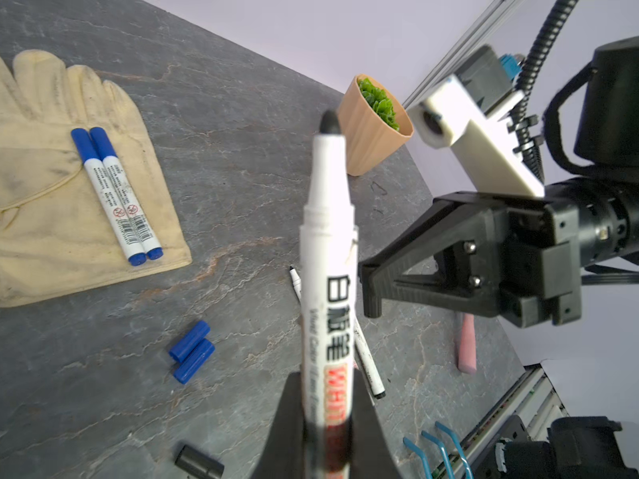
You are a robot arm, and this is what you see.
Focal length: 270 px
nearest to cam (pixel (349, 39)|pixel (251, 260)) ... pixel (251, 260)
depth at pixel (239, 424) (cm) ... 23.4
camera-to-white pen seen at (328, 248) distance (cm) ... 5.7
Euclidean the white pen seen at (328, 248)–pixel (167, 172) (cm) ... 31.3
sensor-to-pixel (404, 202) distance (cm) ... 60.3
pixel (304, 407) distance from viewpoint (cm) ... 6.8
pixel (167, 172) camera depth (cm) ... 30.6
